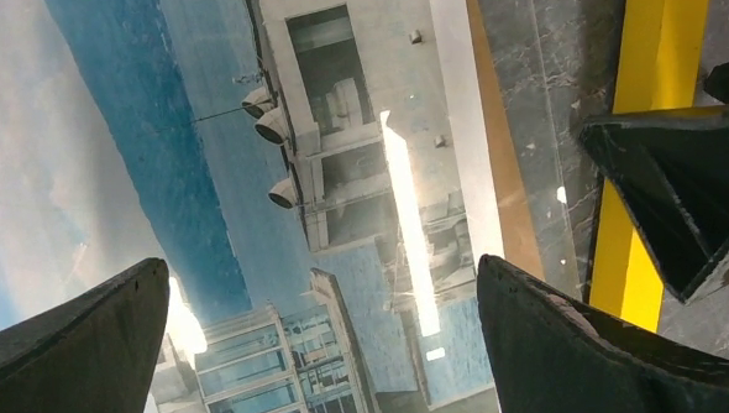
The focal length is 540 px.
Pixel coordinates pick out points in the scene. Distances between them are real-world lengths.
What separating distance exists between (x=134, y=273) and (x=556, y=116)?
18.1 centimetres

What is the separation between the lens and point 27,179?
6.90 inches

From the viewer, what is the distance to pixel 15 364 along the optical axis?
0.243 ft

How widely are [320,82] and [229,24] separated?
0.038 meters

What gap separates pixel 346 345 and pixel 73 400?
5.82 inches

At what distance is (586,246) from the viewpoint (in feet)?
0.822

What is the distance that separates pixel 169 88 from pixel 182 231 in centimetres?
5.2

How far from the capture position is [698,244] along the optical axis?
18.1cm

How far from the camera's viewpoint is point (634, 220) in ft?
0.668

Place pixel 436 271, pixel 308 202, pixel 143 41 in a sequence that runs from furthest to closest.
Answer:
pixel 436 271
pixel 308 202
pixel 143 41

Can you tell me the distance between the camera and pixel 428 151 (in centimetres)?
21.6

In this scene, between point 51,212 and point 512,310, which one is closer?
point 512,310

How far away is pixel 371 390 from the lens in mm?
237

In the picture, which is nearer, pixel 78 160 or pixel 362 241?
pixel 78 160

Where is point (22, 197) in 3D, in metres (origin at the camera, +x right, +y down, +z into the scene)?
(-0.118, -0.003, 0.176)

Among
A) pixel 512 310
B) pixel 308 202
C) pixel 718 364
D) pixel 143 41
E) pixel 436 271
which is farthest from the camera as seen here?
pixel 436 271

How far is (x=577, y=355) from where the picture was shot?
0.302ft

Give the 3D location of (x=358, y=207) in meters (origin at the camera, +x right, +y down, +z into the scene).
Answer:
(-0.003, 0.000, 0.214)

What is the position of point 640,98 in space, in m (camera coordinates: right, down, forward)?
(0.110, -0.043, 0.221)

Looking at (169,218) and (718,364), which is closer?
(718,364)

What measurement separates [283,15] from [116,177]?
8.3 centimetres

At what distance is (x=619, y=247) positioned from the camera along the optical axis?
0.234m

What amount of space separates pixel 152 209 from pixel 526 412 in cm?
14.0
